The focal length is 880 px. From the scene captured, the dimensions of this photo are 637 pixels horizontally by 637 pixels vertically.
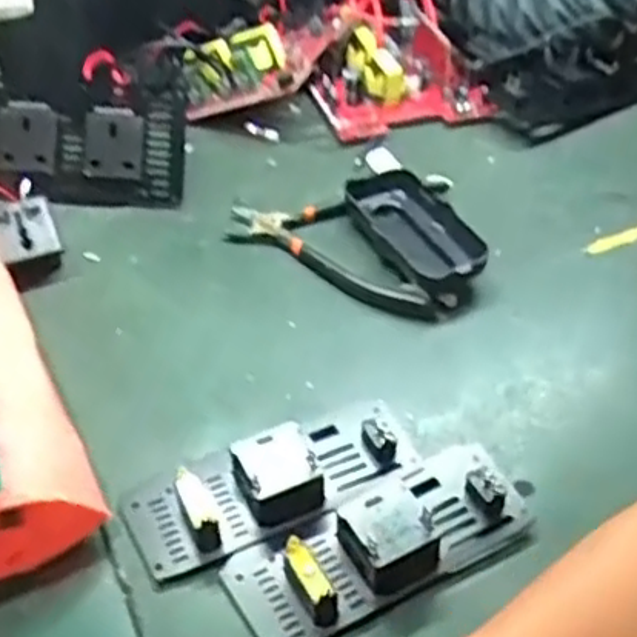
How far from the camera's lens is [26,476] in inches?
15.05

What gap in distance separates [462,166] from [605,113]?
163 millimetres

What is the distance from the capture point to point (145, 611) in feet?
1.270

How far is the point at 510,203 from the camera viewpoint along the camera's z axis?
585 millimetres

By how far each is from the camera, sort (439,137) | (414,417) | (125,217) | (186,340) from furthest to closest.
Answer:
(439,137) → (125,217) → (186,340) → (414,417)

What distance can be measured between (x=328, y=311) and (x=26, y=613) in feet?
0.763

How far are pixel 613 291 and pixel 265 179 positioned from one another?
248 mm

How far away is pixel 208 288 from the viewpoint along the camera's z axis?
545 mm

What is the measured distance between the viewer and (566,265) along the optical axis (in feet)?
1.868

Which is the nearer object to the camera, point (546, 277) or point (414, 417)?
point (414, 417)

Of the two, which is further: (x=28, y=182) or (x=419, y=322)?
(x=28, y=182)

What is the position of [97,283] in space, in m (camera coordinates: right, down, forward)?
(-0.135, -0.021, 0.544)

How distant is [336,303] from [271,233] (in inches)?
2.97

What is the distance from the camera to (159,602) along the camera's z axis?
38.8 centimetres

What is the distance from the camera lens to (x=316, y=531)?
420 mm

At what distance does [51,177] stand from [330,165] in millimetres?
189

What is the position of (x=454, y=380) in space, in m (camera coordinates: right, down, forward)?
(0.076, 0.035, 0.490)

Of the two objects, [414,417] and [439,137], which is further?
[439,137]

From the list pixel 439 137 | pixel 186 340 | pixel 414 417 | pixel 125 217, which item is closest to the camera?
pixel 414 417

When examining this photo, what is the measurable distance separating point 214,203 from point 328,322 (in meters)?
0.141

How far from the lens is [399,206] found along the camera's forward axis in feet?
1.922

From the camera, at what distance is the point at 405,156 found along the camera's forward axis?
0.634 m

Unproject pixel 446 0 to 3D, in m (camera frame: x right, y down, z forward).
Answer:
(0.105, -0.260, 0.728)
